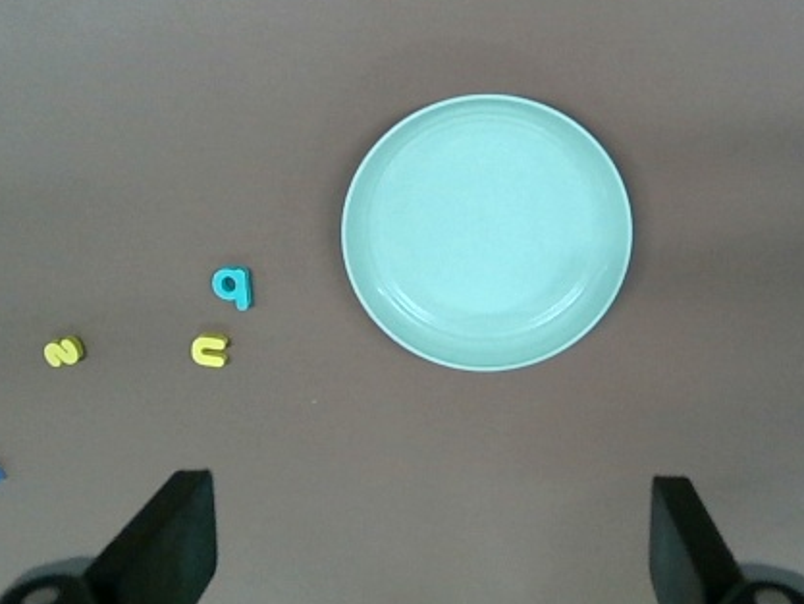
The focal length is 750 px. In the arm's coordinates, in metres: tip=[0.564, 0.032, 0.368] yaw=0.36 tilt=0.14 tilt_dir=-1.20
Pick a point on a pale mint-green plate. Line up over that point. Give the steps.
Pale mint-green plate: at (486, 213)
Where the gripper would land: (466, 173)
Gap right in the picture ≈ 0.015 m
Gap up in the picture ≈ -0.029 m
Picture right, in the arm's axes = (cos(yaw), sin(yaw)) = (cos(0.36), sin(0.36)) = (0.936, 0.352)
Picture up, in the arm's axes = (-sin(yaw), cos(yaw)) = (-0.352, 0.936)
Move = gap right · picture right + gap up · picture up = 0.015 · (0.936, 0.352) + (-0.029) · (-0.352, 0.936) = (0.024, -0.022) m
New position = tip + move = (0.564, 0.032) + (0.024, -0.022) = (0.588, 0.010) m
Distance to move = √(0.024² + (-0.022)²) = 0.033 m
Lined up before the move (within 0.02 m)? 0.033 ≥ 0.02, so no
